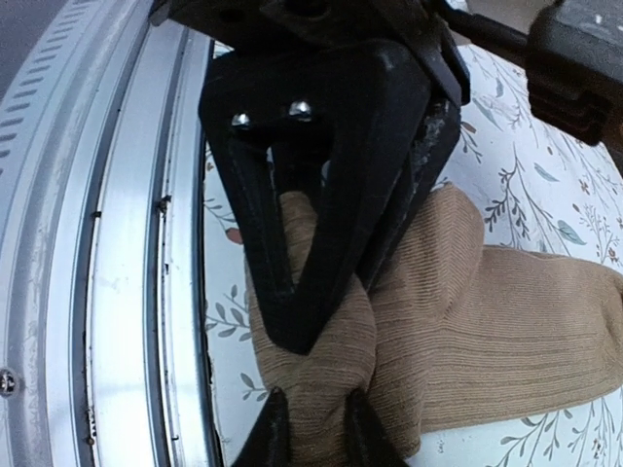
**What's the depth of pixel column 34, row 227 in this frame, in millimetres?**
103 mm

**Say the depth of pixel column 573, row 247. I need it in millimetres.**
165 mm

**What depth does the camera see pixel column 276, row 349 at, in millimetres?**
93 mm

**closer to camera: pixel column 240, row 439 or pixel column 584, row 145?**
Pixel column 240, row 439

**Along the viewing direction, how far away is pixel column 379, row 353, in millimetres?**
101 mm

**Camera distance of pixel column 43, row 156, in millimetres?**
116 mm

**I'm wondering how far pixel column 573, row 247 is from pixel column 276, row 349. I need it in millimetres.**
191 mm

